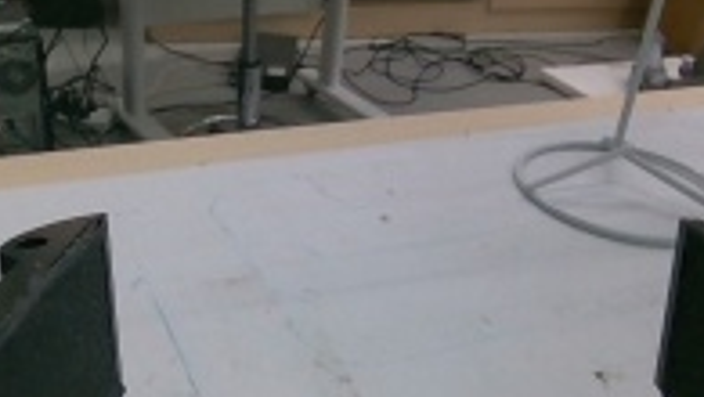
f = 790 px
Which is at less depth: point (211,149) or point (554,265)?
Pretty sure it's point (554,265).
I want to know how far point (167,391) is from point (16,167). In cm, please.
Around 24.9 cm.
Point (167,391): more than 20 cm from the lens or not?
yes
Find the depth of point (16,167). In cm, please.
It's 49.8 cm away.
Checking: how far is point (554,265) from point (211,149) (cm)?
Best guess: 24.3 cm.
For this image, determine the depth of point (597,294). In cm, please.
I'd estimate 41.4 cm.
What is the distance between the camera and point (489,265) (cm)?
About 43.0 cm.
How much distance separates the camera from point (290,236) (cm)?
I'd estimate 43.5 cm.
